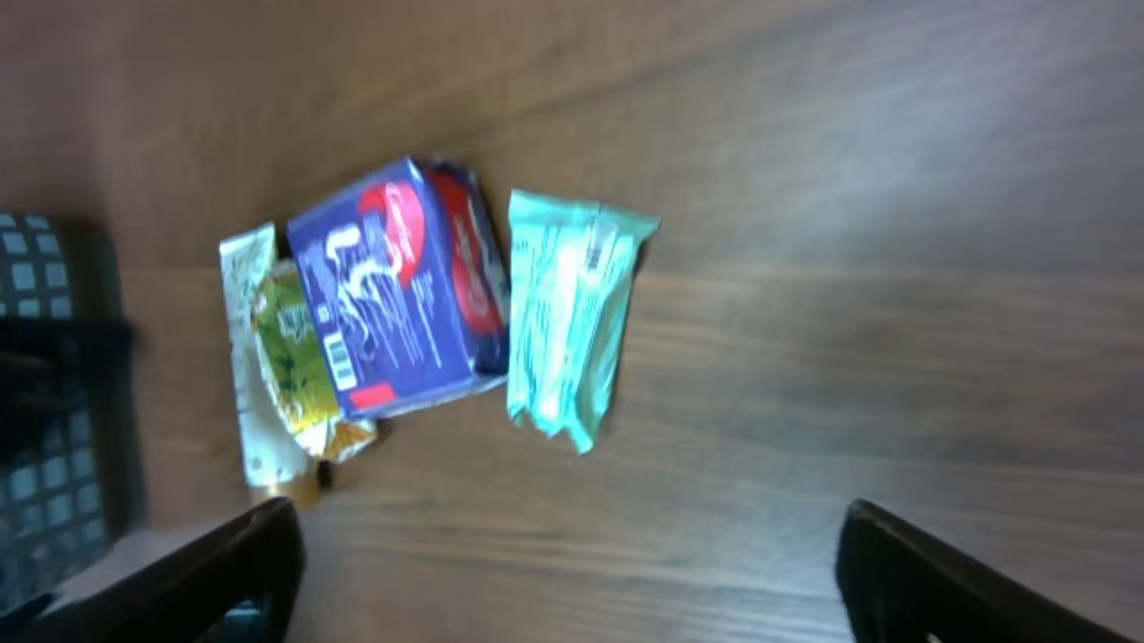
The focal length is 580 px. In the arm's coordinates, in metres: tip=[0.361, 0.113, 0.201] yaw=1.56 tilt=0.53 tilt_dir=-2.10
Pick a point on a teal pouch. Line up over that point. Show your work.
Teal pouch: pixel (578, 238)
Where the gripper would land: (769, 322)
Gap right in the image ~ -0.093 m
Gap up in the image ~ 0.039 m
Image right, in the arm's axes = (cos(yaw), sin(yaw)) = (cos(1.56), sin(1.56)) = (0.011, 1.000)
Image up, in the arm's axes = (-sin(yaw), cos(yaw)) = (-1.000, 0.011)
Move = gap right * image right + gap up * image up = -0.093 * (0.011, 1.000) + 0.039 * (-1.000, 0.011) = (-0.040, -0.093) m
Goal = tip + move = (0.361, 0.113) + (-0.040, -0.093) = (0.321, 0.020) m
Length of the move = sqrt((-0.040)**2 + (-0.093)**2) = 0.101 m
Lined up to begin with (within 0.02 m)? 0.101 >= 0.02, so no
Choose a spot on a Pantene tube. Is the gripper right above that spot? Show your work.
Pantene tube: pixel (276, 461)
Where the gripper would land: (769, 322)
Gap right in the image ~ -0.328 m
Gap up in the image ~ -0.127 m
Image right, in the arm's axes = (cos(yaw), sin(yaw)) = (cos(1.56), sin(1.56)) = (0.011, 1.000)
Image up, in the arm's axes = (-sin(yaw), cos(yaw)) = (-1.000, 0.011)
Move = gap right * image right + gap up * image up = -0.328 * (0.011, 1.000) + (-0.127) * (-1.000, 0.011) = (0.123, -0.329) m
Goal = tip + move = (0.361, 0.113) + (0.123, -0.329) = (0.484, -0.216) m
Length of the move = sqrt(0.123**2 + (-0.329)**2) = 0.351 m
Lined up (within 0.02 m)? 0.351 >= 0.02, so no
